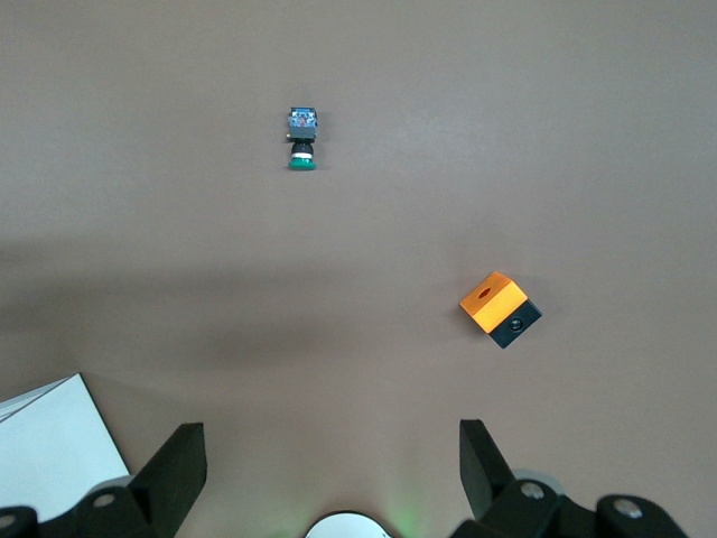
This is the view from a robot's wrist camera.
The distance from the camera to the green-capped button seen at (301, 140) exceeds that to the spot at pixel (493, 464) by 467 mm.
The spot at pixel (483, 442) and the green-capped button seen at (301, 140) sit about 523 mm from each other.
Looking through the camera, the orange cube seen at (501, 308) is about 574 mm away.
Comparing how far the spot at pixel (74, 339) and the spot at pixel (483, 442) are from the camera, the farther is the spot at pixel (74, 339).
distance from the orange cube seen at (501, 308) to the spot at pixel (444, 485) is roughly 332 mm
Of the spot at pixel (247, 161) and the spot at pixel (444, 485), the lower depth value goes to the spot at pixel (247, 161).
The spot at pixel (300, 209) has a depth from the camera of 622 mm.
The photo places the spot at pixel (315, 293) at a depth of 645 mm.
